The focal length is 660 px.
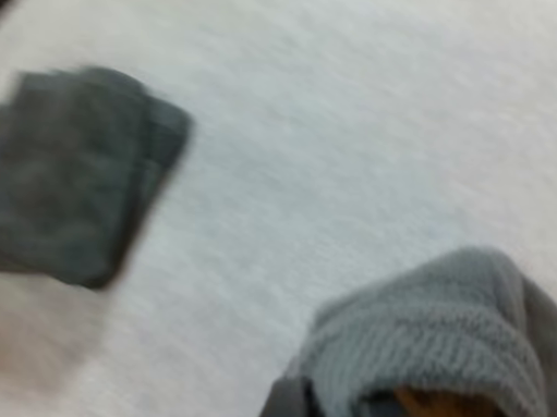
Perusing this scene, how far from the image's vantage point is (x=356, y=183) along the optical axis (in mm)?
478

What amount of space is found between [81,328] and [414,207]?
0.251 metres

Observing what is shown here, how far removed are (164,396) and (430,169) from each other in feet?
0.790

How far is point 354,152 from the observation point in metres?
0.488

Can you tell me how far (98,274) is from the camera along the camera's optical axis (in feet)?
1.518

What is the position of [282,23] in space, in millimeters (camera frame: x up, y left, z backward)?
(152, -4, -553)

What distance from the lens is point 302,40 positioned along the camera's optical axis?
1.776 feet

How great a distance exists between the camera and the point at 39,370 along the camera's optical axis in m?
0.471

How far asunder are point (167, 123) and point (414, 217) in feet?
0.654

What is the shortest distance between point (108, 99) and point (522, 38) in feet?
1.000

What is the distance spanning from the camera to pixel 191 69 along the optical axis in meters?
0.555

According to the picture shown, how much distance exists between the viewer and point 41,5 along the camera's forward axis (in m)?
0.619

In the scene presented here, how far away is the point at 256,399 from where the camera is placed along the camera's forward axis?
0.428m

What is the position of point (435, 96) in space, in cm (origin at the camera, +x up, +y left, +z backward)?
(8.3, -11.6, -49.2)

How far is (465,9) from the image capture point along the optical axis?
516mm

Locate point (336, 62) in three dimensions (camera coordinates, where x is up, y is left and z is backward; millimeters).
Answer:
(115, -45, -525)

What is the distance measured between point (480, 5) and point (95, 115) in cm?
30.0

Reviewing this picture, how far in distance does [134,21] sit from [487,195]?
339mm
